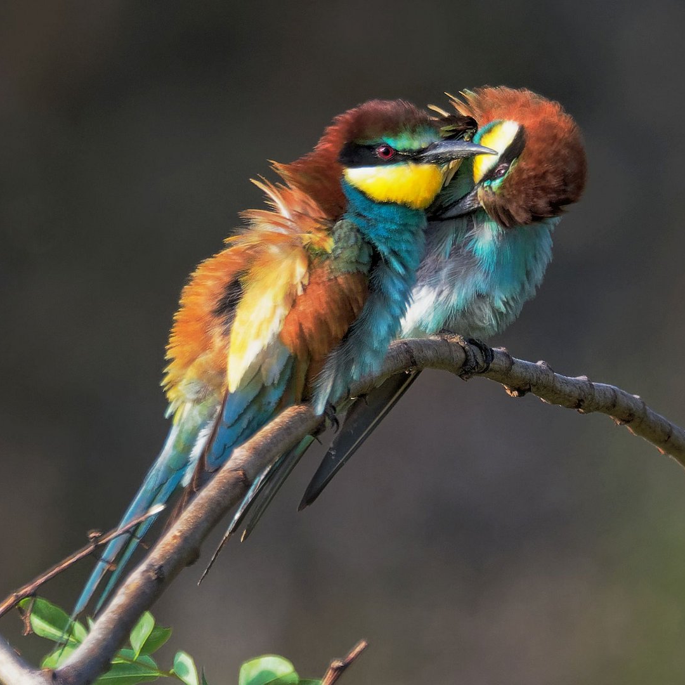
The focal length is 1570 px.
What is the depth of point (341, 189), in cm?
56.6
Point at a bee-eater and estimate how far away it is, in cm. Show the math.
Pixel: (297, 298)
Edge pixels: (73, 612), (428, 115)
Span in the image = √((428 − 73)² + (612 − 115)²) = 611 px
Real span ≈ 21.5 cm
Distance from the camera = focal length × real span ÷ span in the image = 1570 × 21.5 ÷ 611 = 55.2 cm
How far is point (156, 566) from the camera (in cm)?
35.2
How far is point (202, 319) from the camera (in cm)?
55.1
